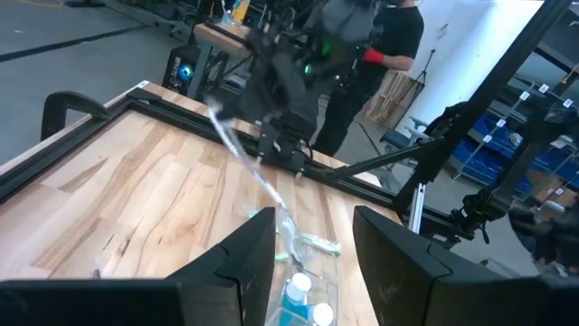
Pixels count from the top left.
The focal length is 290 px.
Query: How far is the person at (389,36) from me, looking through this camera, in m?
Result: It's roughly 1.883 m from the lens.
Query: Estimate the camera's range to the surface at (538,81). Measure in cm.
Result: Close to 435.6 cm.
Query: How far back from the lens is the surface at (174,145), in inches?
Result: That's 24.0 in.
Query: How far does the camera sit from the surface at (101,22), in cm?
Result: Roughly 349.8 cm from the viewpoint.
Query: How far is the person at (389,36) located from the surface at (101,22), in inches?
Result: ~136.2 in
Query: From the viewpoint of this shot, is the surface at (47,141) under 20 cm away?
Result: no
